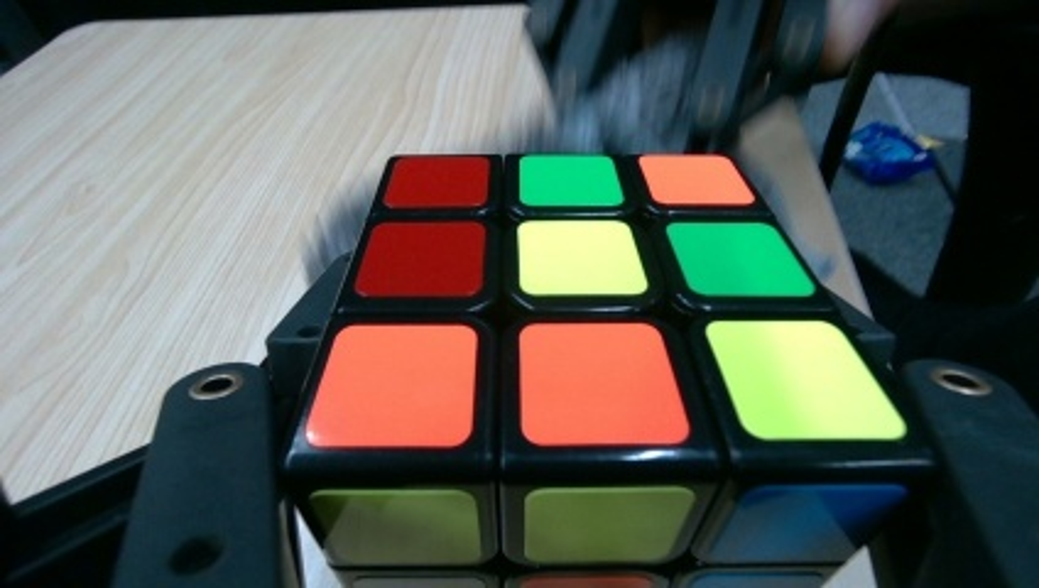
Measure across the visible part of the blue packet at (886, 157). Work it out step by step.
Physical size ≈ 14.6 cm
Endpoints: (868, 182), (904, 135)
Size in the image = √((904 - 868)² + (182 - 135)²) = 59 px
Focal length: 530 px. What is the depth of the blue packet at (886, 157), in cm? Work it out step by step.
Depth = focal length · physical size / size in the image = 530 · 14.6 / 59 = 131.2 cm
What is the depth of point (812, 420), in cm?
6.1
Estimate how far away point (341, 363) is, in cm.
6.7
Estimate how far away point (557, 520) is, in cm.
6.3
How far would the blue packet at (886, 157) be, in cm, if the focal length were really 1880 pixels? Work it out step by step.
Depth = focal length · physical size / size in the image = 1880 · 14.6 / 59 = 465.2 cm
